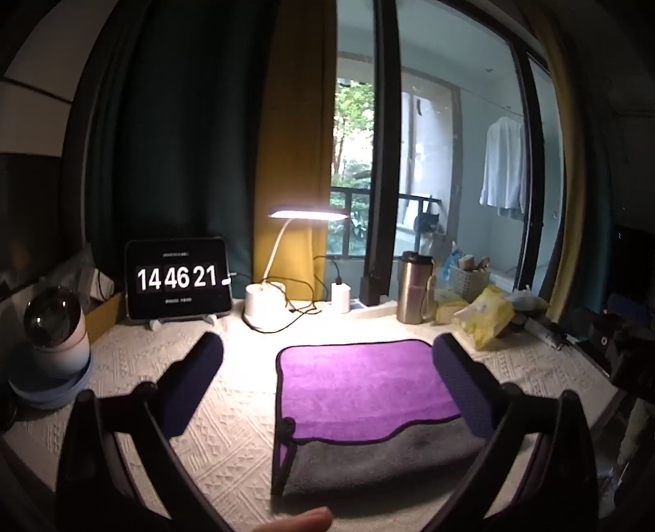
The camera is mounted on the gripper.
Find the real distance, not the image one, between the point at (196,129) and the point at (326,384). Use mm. about 582 millimeters
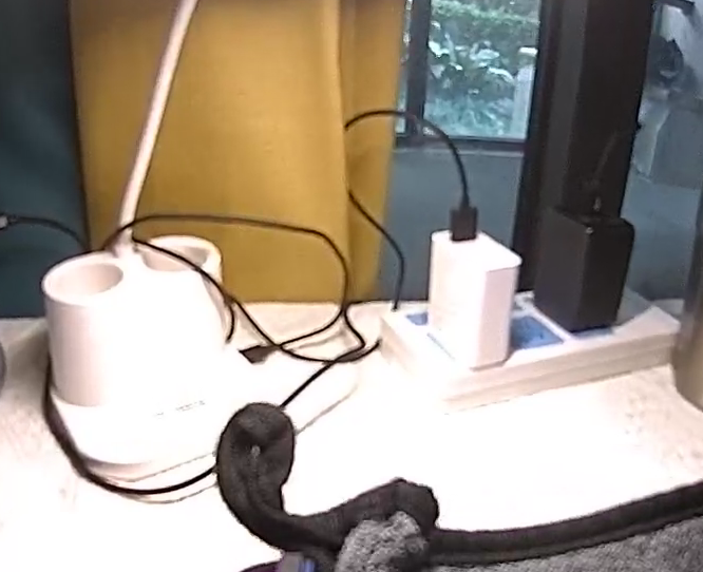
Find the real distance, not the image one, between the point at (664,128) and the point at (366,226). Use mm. about 2038 millimeters
